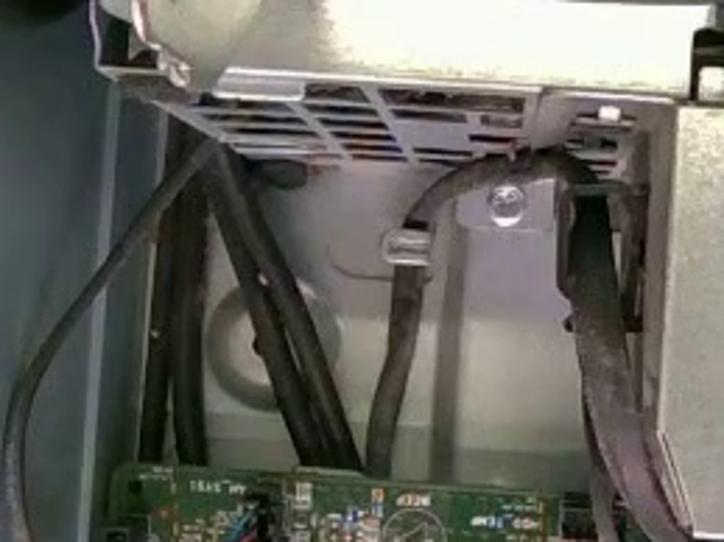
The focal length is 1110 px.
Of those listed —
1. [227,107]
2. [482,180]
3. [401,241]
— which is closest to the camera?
[227,107]

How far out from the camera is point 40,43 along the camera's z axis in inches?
7.33

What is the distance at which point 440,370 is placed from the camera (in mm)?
231

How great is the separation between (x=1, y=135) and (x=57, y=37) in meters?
0.025

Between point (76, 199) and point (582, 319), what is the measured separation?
0.329 feet

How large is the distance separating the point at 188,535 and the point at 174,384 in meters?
0.032

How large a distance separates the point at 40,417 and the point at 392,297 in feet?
0.243

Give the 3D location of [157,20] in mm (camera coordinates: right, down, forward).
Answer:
(-15, -18, 83)

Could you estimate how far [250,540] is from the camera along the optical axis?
7.90 inches

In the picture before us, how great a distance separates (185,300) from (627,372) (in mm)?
117

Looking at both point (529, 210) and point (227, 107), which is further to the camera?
point (529, 210)

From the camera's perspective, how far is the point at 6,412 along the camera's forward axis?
7.18 inches

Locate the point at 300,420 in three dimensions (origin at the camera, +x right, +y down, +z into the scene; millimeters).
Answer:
(-12, 30, 228)

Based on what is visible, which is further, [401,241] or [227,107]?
[401,241]

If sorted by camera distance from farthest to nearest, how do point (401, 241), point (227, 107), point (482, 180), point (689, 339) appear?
1. point (401, 241)
2. point (482, 180)
3. point (227, 107)
4. point (689, 339)

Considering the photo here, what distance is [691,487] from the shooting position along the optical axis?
0.130 meters

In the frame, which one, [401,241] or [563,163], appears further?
[401,241]

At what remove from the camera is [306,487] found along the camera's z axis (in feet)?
0.718

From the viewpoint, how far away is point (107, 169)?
21.7 cm

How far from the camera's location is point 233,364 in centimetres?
23.7

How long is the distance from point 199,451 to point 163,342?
0.024 metres

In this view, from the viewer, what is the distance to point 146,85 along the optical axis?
0.503ft

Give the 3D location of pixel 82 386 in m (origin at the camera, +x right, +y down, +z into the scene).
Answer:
(-0.052, 0.022, 0.213)
